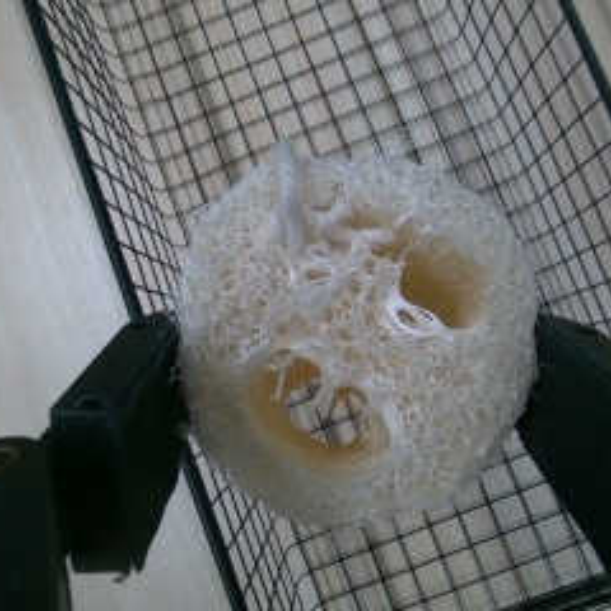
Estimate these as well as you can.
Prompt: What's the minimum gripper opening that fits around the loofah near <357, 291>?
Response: 0.06 metres.

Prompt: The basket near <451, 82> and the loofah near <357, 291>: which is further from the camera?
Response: The basket.

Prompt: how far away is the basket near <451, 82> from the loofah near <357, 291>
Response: 0.18 metres.

